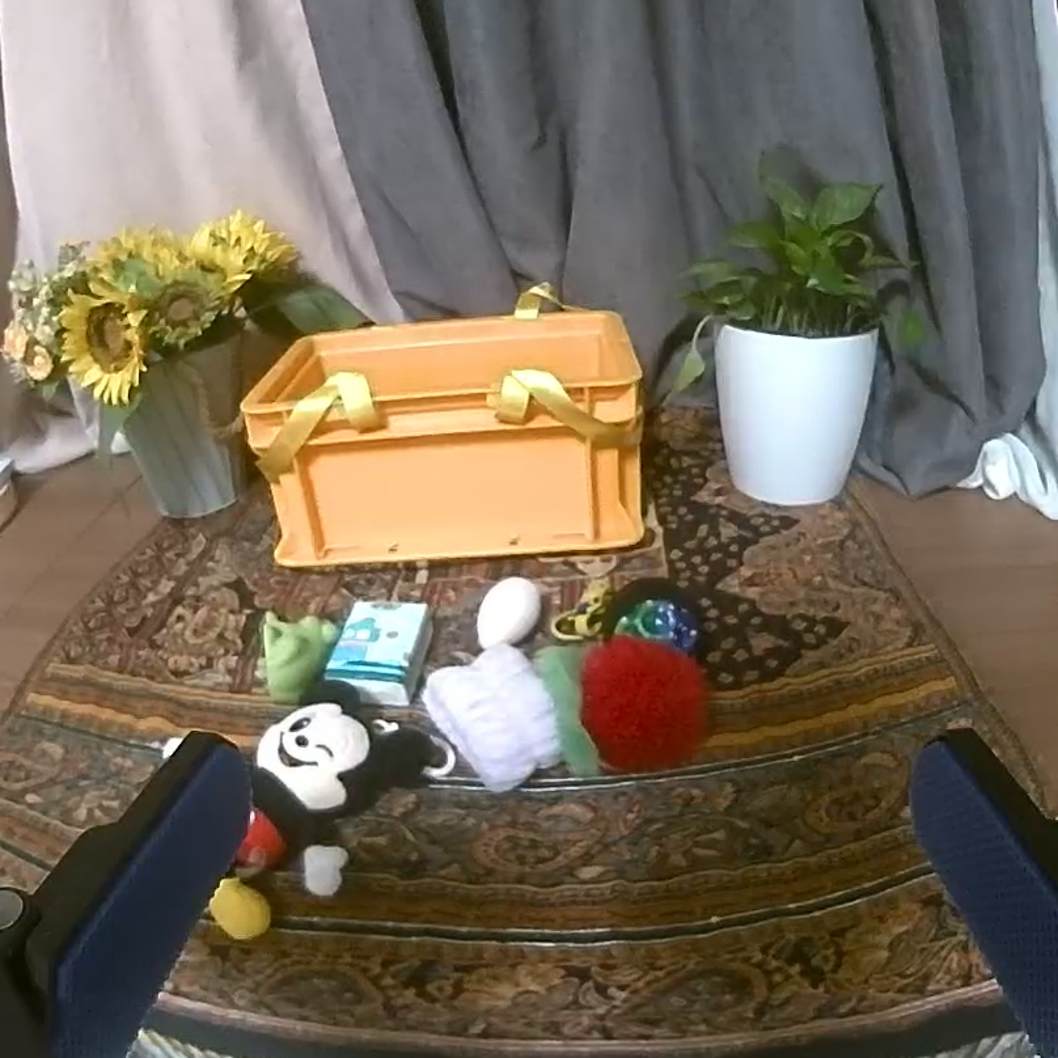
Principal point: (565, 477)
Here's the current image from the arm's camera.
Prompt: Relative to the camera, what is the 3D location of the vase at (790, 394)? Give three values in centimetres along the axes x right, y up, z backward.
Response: (16.6, 8.3, -62.0)

